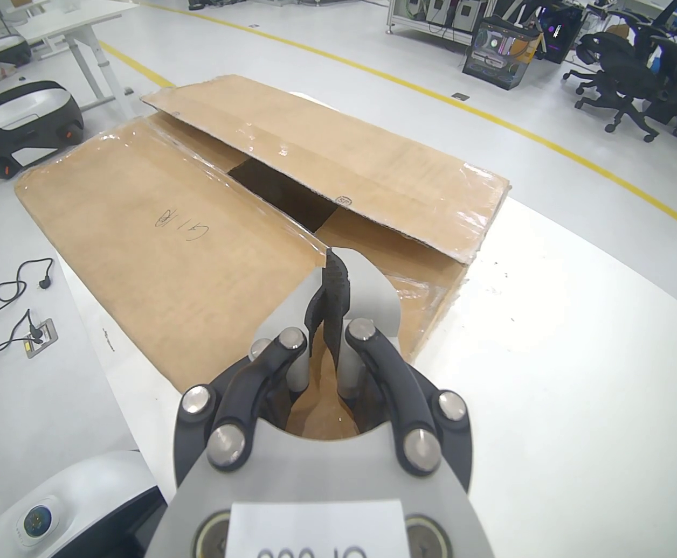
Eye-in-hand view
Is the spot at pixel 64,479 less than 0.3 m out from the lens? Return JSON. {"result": false}
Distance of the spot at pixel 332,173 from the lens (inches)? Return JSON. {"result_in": 6.7}
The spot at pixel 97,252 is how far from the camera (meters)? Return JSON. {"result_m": 0.147}
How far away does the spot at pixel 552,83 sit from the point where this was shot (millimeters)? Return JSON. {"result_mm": 2226}
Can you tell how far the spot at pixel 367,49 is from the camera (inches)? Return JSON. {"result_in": 97.7}
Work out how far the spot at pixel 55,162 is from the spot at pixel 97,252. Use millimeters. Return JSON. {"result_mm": 123}
